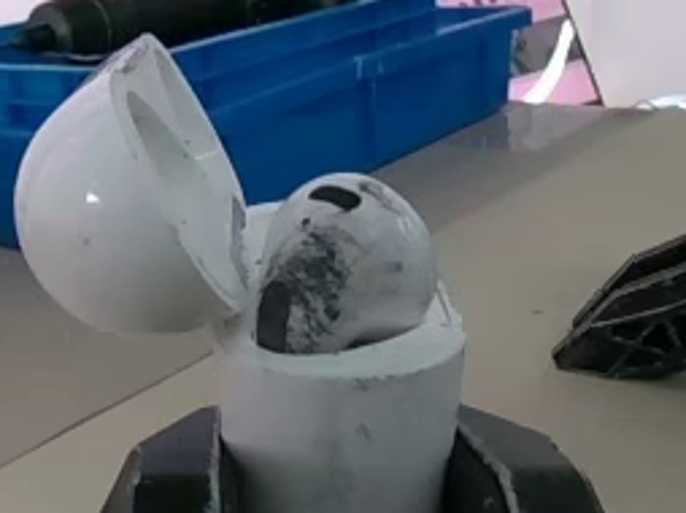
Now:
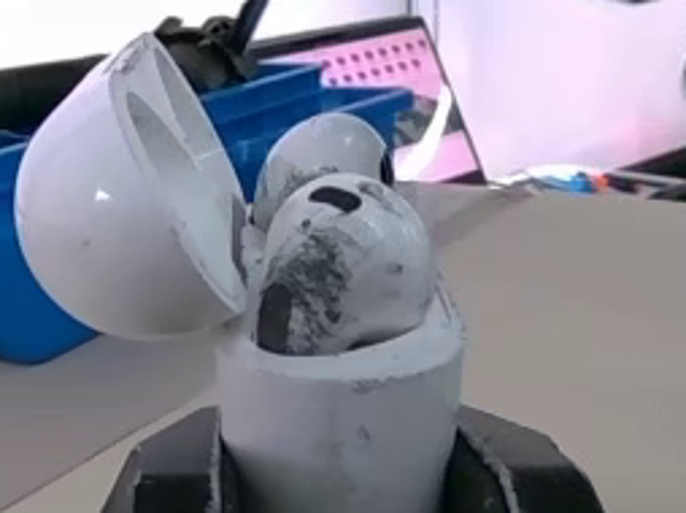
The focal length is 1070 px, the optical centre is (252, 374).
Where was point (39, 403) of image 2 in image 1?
hidden
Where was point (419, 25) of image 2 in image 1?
out of view
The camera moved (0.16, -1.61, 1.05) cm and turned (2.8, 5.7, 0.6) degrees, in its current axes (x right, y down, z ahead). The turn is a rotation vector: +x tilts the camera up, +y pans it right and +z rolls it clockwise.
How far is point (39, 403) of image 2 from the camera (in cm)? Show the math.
Match in image 1: hidden, so can't triangulate
Depth ≈ 38.7 cm
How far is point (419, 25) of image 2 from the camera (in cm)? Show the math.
Match in image 1: out of view, so can't triangulate
Depth ≈ 126.3 cm
